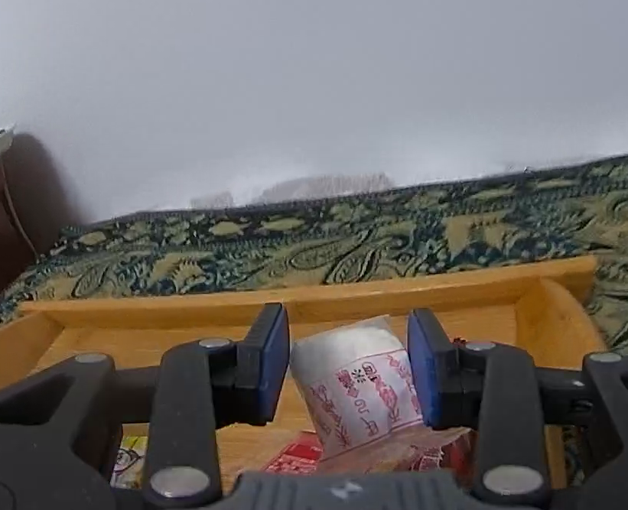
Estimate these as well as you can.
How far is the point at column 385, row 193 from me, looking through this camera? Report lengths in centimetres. 46.7 cm
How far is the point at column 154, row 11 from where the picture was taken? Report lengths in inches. 19.1 in
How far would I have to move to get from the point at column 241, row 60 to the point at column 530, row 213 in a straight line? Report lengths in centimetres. 29.0 cm
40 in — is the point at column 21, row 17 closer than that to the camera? yes
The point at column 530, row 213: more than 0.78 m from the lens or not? no
